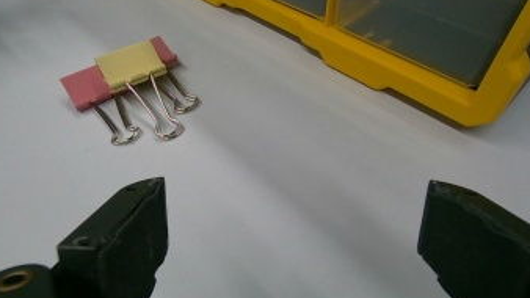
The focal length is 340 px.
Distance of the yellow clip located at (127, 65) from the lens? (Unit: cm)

roughly 24.5 cm

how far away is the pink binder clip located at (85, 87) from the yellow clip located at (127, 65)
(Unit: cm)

roughly 3.7 cm

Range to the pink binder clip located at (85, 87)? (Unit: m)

roughly 0.250 m

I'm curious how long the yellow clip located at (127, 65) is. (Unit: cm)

roughly 4.1 cm

